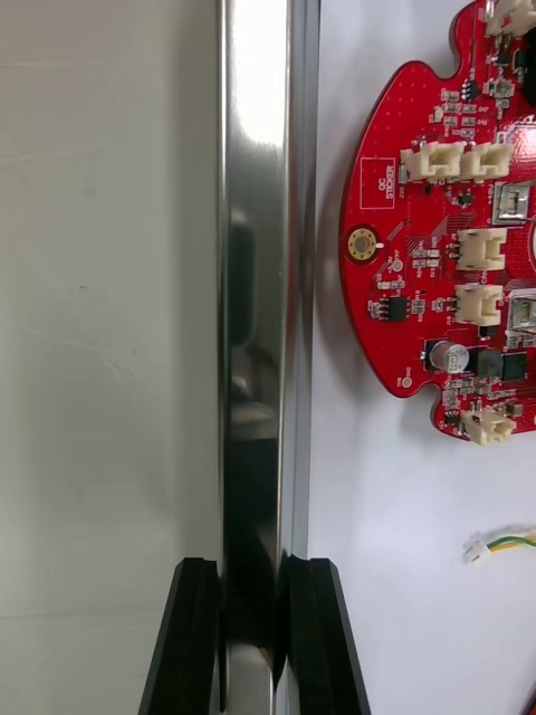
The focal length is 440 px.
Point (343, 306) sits 11 centimeters from the camera.
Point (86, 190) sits 10 centimeters from the camera.
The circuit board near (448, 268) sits 10 centimeters from the camera.
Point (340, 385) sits 11 centimeters from the camera.
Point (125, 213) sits 10 centimeters from the camera.
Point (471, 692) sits 14 centimeters from the camera.
